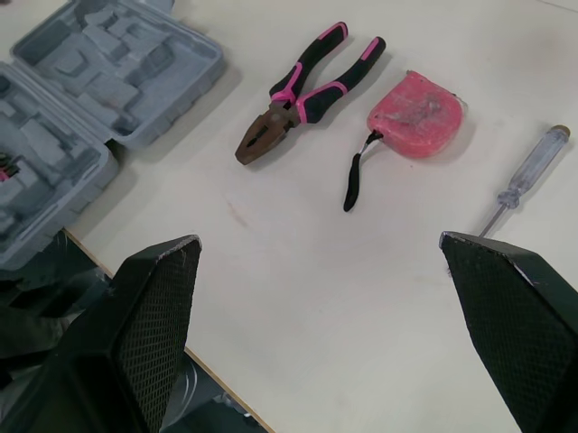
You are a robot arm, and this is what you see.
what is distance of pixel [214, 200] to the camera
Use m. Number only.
0.266
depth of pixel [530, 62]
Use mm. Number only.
270
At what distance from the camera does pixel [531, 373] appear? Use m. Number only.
0.066
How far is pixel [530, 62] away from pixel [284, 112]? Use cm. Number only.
19.3
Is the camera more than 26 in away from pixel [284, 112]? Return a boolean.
false
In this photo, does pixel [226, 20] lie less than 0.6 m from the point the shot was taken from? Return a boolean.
true
